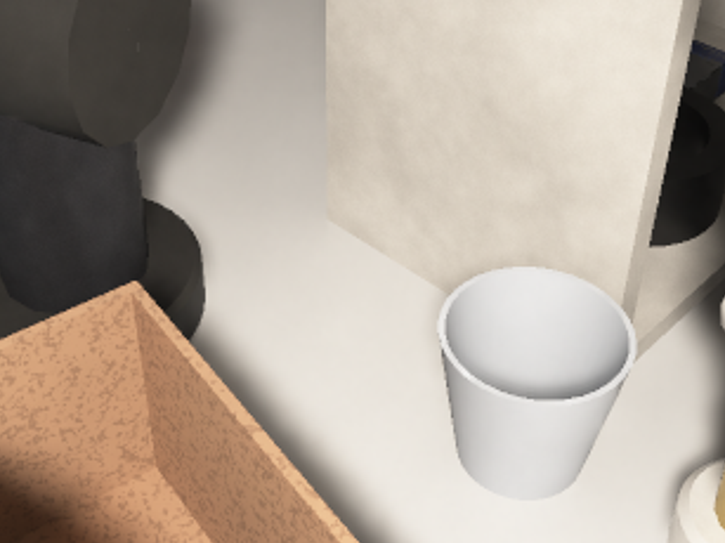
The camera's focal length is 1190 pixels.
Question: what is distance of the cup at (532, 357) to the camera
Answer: 60.7cm

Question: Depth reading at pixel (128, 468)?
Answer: 57.4cm

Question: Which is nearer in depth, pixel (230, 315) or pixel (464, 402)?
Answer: pixel (464, 402)

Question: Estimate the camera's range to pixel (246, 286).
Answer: 68.8cm

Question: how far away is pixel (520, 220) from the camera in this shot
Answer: 61.3cm

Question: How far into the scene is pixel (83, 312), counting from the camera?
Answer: 49.8cm

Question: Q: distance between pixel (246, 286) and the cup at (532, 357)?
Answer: 17.5cm

